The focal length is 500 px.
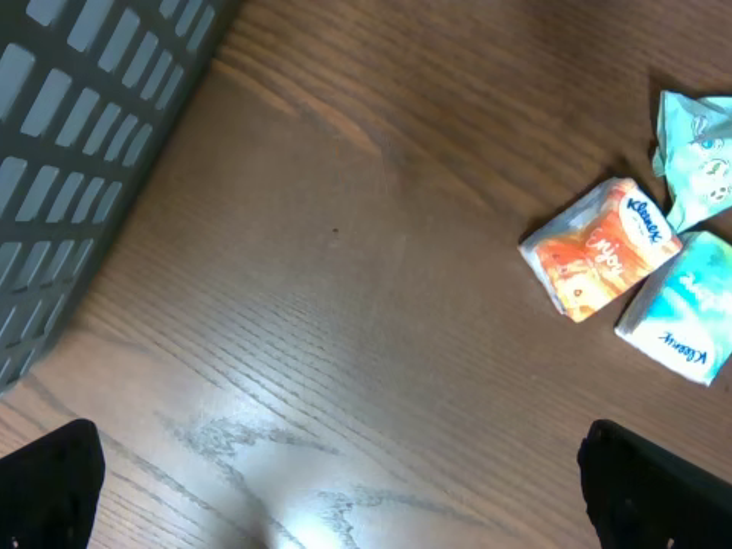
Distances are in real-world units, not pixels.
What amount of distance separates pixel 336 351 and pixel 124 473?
16.4cm

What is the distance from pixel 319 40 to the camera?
1.021 feet

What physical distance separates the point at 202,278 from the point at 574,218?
22.9 cm

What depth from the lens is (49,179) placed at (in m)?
0.20

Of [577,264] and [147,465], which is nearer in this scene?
[577,264]

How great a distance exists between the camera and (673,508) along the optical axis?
0.07 metres

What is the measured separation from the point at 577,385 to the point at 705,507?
0.27 metres

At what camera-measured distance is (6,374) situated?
261 mm

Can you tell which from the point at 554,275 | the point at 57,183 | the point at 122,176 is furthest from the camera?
the point at 554,275

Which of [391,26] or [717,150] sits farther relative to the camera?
[391,26]

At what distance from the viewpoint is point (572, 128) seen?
313 mm

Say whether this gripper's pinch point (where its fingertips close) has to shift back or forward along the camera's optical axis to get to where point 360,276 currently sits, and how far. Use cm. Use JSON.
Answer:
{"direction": "forward", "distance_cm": 22.0}

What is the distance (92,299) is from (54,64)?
0.19 meters

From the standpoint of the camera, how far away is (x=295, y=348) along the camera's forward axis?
31.6cm

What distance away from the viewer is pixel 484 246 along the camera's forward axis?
1.031 feet

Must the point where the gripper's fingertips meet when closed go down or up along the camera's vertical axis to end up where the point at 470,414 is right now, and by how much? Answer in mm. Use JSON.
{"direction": "down", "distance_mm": 54}

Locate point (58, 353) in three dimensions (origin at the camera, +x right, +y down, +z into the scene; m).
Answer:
(-0.204, 0.052, 0.315)

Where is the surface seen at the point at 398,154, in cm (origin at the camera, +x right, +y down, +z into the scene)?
(2.0, -7.5, 31.3)

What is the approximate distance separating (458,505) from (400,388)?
0.08 metres

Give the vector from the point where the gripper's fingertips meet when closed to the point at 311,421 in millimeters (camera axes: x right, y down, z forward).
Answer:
(-28, 61, 222)

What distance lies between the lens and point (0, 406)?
1.037 ft

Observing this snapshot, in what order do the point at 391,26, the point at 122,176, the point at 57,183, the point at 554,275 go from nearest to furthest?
the point at 57,183
the point at 122,176
the point at 554,275
the point at 391,26

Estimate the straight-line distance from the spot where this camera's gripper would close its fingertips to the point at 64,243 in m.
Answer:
0.21

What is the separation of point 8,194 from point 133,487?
0.22 meters

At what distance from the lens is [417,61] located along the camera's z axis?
312 mm

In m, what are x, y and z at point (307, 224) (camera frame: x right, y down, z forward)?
(-0.038, -0.031, 0.314)

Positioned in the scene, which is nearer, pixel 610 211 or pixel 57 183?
pixel 57 183
